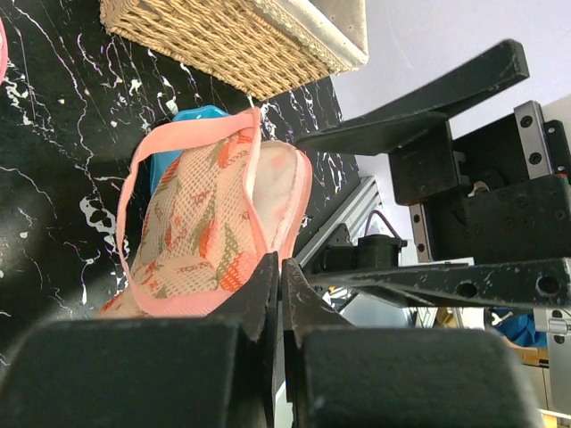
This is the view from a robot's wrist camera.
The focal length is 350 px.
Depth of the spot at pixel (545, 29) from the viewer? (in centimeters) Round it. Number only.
57
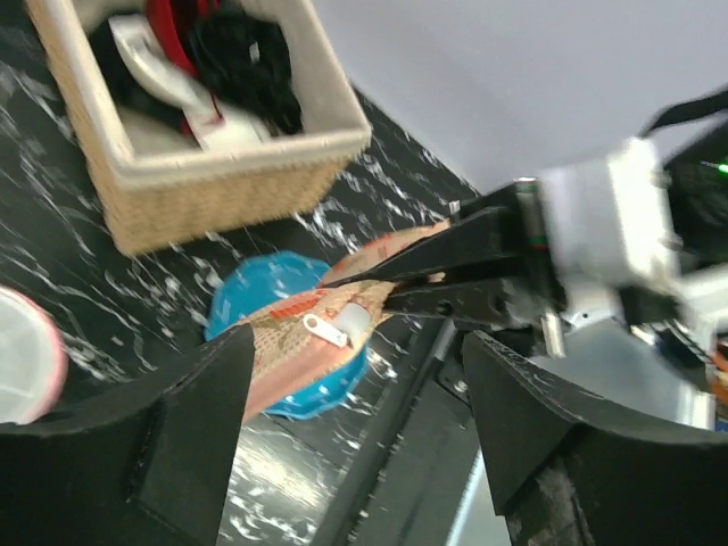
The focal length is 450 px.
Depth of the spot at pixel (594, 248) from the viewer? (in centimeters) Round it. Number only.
14
